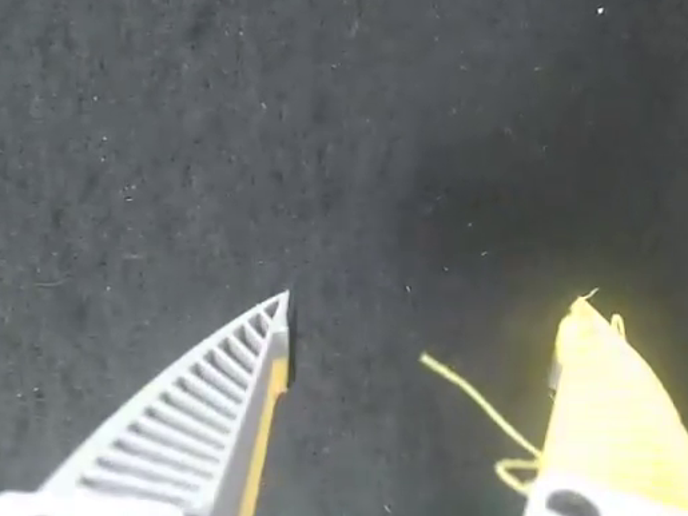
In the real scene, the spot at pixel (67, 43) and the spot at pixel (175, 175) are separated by 2.1 inches, point to point.
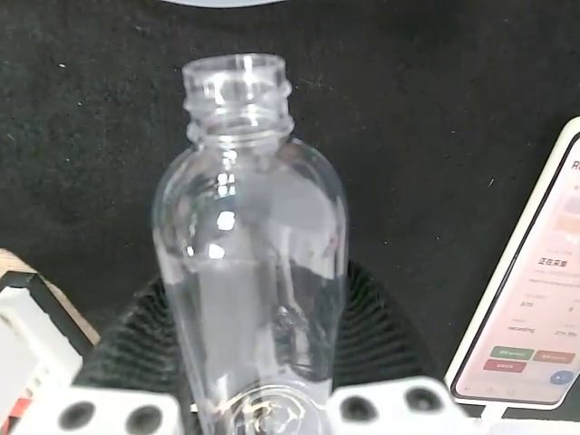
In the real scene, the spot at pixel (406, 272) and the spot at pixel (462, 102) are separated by 3.3 inches, point to point.
